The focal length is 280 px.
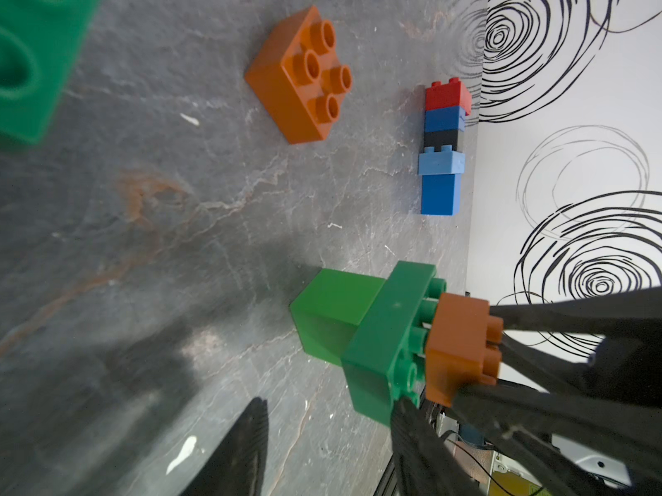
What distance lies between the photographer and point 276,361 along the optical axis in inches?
5.13

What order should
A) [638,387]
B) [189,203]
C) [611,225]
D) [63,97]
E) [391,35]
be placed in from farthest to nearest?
[611,225] → [391,35] → [638,387] → [189,203] → [63,97]

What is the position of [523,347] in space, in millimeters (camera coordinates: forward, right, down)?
(129, 89, 43)

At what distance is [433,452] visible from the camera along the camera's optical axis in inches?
2.62

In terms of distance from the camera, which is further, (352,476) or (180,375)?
(352,476)

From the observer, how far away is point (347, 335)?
123 mm

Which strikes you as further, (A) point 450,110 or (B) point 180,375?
(A) point 450,110

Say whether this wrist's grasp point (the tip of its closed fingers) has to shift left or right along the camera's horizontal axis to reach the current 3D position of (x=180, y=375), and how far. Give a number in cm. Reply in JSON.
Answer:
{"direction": "left", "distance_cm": 4.9}

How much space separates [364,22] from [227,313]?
0.570 ft

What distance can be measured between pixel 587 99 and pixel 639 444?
0.657 metres

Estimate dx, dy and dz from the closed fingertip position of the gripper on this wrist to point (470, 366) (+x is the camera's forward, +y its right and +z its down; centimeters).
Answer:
(0.2, 4.9, -1.2)

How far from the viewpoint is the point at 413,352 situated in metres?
0.110

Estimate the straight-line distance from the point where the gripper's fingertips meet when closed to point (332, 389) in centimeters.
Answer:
8.8

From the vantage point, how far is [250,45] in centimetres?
10.3

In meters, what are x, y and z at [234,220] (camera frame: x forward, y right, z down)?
(0.104, -0.036, -0.009)

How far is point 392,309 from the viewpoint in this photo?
0.115 m

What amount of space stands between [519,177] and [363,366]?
2.124 feet

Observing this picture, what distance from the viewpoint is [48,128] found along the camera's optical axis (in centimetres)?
6.1

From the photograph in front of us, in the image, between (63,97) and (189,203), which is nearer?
(63,97)

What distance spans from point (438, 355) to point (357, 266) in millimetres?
94

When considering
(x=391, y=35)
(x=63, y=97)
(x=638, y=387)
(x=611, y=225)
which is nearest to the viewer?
(x=63, y=97)

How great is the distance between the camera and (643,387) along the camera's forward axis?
4.39 inches

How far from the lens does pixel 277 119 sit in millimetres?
114

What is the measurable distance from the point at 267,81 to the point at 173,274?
70 millimetres

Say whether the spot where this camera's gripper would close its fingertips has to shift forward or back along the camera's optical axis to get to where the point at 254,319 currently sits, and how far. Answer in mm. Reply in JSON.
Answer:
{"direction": "forward", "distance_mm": 22}

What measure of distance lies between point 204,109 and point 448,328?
0.372ft

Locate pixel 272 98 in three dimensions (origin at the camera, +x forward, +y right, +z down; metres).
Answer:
(0.105, -0.022, -0.053)
